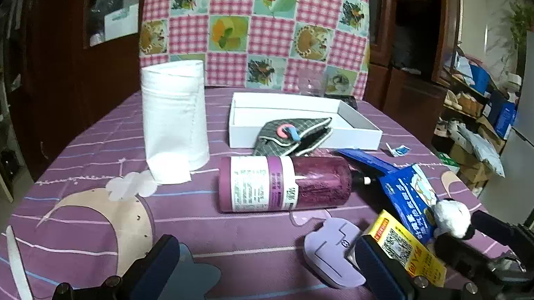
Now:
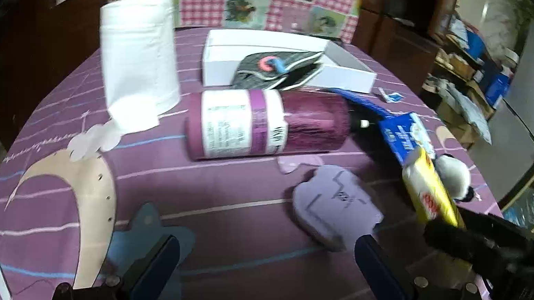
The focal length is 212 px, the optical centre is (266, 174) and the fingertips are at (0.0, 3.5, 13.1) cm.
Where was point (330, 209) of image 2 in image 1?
[334, 253]
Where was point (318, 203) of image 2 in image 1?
[324, 248]
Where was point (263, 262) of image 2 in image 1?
[277, 295]
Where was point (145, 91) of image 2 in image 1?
[181, 150]
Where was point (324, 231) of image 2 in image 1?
[328, 271]
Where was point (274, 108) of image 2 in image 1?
[288, 172]
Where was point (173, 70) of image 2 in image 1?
[205, 133]
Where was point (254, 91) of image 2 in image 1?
[272, 157]
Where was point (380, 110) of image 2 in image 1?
[383, 166]
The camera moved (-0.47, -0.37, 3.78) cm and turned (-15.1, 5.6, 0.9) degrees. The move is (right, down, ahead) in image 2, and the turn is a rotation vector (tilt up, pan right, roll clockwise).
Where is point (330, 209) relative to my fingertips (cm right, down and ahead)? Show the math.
In image 1: (334, 253)
Lens distortion: too large to triangulate
Estimated depth ≈ 13.8 cm
Right of the camera ≈ 4.4 cm
Down from the camera ≈ 2.3 cm
Offset = (right, down, depth) - fingertips = (4.4, 2.3, 13.8) - (0.0, 3.5, 13.1) = (4.4, -1.2, 0.7) cm
Would closing now pinch that exact spot? maybe
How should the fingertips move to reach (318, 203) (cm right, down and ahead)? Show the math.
In image 1: (324, 248)
Lens distortion: too large to triangulate
Estimated depth ≈ 14.1 cm
Right of the camera = (x - centre x) * depth / focal length = (318 - 266) * 14.1 / 212 = 3.5 cm
Down from the camera = (y - centre y) * depth / focal length = (203 - 174) * 14.1 / 212 = 1.9 cm
Offset = (right, down, depth) - fingertips = (3.5, 1.9, 14.1) - (0.0, 3.5, 13.1) = (3.5, -1.6, 1.0) cm
Would closing now pinch that exact spot? maybe
